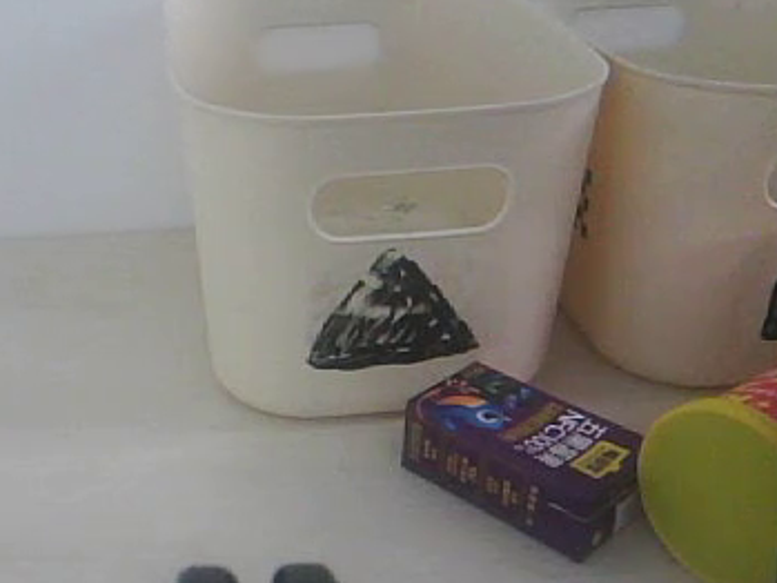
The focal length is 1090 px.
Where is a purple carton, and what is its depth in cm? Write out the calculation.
Location: (537, 461)
Endpoints: (412, 399), (634, 510)
Span in pixels = √((634 − 412)² + (510 − 399)²) = 248 px
Real span ≈ 9.3 cm
Distance from the camera = focal length × real span ÷ span in pixels = 1090 × 9.3 ÷ 248 = 40.9 cm
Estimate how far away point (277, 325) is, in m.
0.46
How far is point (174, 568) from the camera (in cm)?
40.2
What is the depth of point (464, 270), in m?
0.44
